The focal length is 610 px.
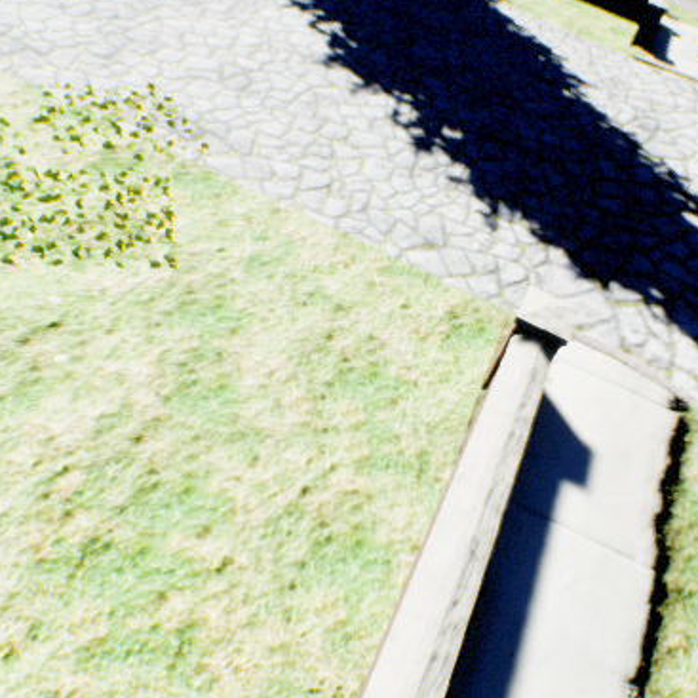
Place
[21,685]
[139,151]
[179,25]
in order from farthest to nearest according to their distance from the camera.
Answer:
1. [179,25]
2. [139,151]
3. [21,685]

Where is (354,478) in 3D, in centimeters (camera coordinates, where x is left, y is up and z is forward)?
(-7, -95, 460)

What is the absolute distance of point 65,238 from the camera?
573 cm

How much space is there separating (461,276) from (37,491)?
4213 millimetres

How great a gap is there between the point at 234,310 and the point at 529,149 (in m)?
5.54

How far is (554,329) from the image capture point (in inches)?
181

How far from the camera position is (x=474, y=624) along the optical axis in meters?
3.93

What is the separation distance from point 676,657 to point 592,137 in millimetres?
7975

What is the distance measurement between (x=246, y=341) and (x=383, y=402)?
50.0 inches

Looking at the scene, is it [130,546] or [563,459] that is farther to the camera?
[563,459]

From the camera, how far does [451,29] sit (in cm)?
1136

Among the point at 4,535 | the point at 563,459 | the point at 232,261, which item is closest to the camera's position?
the point at 4,535

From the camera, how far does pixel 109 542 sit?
13.3 feet

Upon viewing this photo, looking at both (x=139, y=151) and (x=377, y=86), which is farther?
(x=377, y=86)

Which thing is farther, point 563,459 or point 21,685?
point 563,459

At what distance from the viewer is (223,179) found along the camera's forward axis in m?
6.75

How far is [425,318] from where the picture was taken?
5.87 m

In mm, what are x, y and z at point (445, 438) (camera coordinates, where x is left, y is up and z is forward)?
(-818, -727, 4976)

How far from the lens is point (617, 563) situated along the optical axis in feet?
14.3

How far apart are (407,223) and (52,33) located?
5.30 meters

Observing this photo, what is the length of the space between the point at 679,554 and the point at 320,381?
314 cm

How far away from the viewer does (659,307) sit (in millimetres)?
6596

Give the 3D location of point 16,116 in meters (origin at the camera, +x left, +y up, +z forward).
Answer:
(3.46, 2.46, 6.79)
